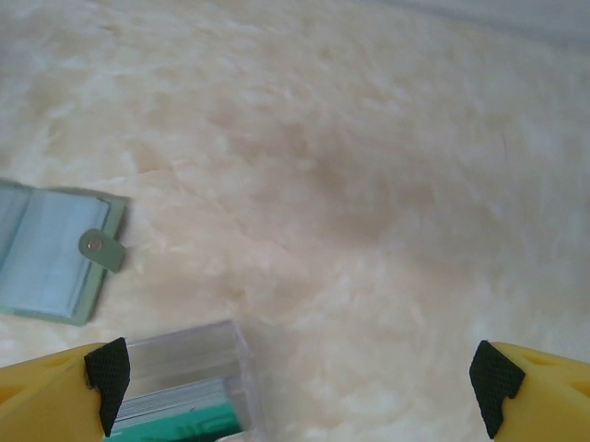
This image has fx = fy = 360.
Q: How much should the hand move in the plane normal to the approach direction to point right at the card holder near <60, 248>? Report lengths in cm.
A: left 19; down 7
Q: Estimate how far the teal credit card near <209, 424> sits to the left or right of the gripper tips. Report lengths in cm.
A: left 5
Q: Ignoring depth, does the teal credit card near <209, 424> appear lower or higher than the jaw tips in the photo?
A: lower
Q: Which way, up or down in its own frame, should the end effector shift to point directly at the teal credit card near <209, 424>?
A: down
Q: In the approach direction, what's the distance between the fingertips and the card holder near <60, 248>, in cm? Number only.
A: 19
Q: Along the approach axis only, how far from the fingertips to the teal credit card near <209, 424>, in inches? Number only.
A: 3
